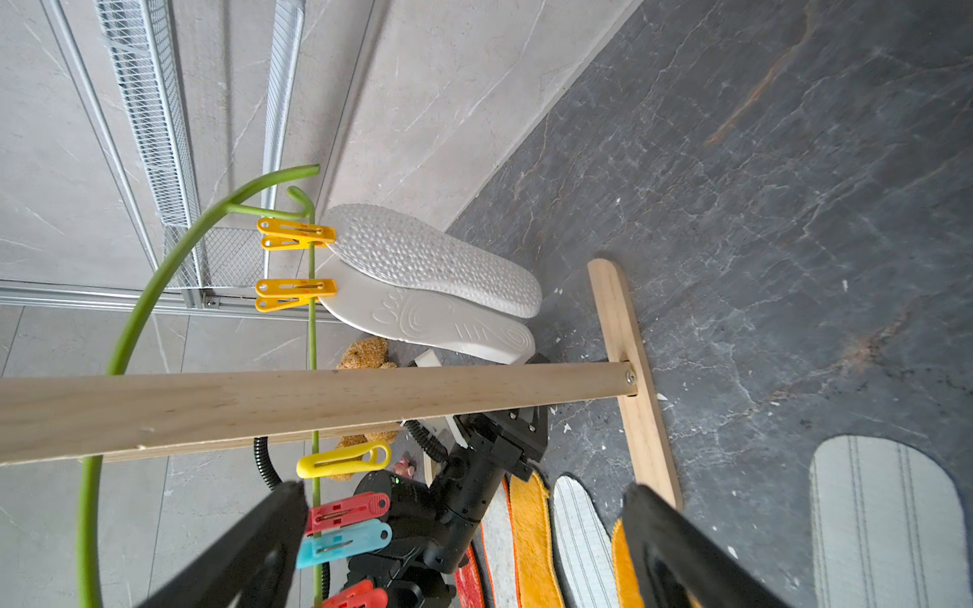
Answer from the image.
Q1. A robot reported the white insole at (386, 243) as the more distant object compared with the teal clip at (363, 537). Was that report accurate?
A1. Yes

Q2. Should the photographer's focus distance for the white insole be set farther or nearer compared with that for the teal clip at (363, 537)?
A2. Farther

Q3. Where would you grab the yellow clip at (289, 235), its right or left side, to pull it in toward the middle of the image?
A3. Right

Q4. Rejecting the object shown lower in the frame, which of the teal clip at (363, 537) or the white insole would be chosen?
A4. The white insole

